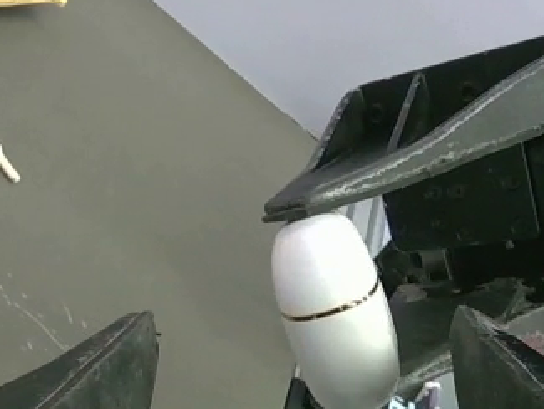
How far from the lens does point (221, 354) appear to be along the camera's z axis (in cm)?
47.3

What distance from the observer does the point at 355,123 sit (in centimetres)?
20.5

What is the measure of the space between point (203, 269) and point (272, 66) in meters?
0.34

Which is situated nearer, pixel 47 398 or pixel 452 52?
pixel 47 398

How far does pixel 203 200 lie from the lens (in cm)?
56.2

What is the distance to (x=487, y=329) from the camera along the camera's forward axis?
0.13 m

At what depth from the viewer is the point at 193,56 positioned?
0.69 meters

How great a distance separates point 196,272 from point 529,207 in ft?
1.11

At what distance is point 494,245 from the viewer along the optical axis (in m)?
0.22

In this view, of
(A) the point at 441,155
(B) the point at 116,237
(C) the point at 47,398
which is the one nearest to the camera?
(C) the point at 47,398

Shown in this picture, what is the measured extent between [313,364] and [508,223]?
103mm

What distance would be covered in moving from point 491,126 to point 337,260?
61 mm

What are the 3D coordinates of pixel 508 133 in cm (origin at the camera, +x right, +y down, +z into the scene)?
(6.1, -1.8, 16.8)

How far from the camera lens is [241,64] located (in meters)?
0.78

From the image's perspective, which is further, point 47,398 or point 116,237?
point 116,237

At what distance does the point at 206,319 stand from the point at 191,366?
45 mm

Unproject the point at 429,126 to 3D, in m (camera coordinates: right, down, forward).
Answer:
(0.049, -0.024, 0.202)

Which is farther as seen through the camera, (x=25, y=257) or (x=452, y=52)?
(x=452, y=52)

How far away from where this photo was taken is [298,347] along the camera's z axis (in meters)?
0.14

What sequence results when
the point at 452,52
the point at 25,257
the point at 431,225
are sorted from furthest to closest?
the point at 452,52 → the point at 25,257 → the point at 431,225

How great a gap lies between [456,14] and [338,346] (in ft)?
2.10

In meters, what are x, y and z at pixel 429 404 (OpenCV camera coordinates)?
(0.144, 0.183, 0.583)

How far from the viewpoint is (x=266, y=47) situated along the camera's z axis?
0.77 meters
